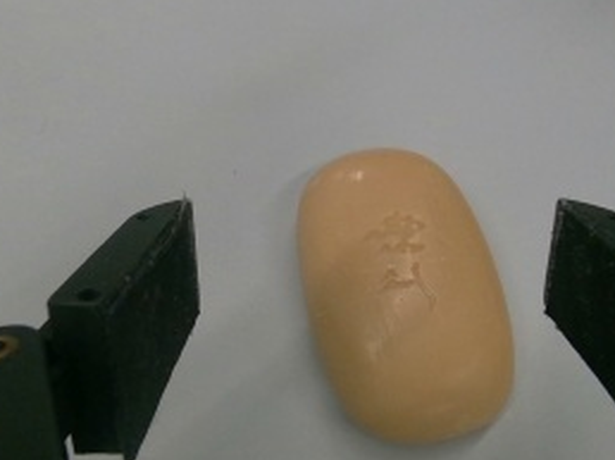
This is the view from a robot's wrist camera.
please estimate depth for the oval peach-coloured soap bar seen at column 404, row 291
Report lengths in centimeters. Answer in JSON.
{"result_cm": 14.1}
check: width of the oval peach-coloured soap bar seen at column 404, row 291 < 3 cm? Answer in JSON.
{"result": false}
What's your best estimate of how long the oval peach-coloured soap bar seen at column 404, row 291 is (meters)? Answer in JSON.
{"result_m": 0.086}
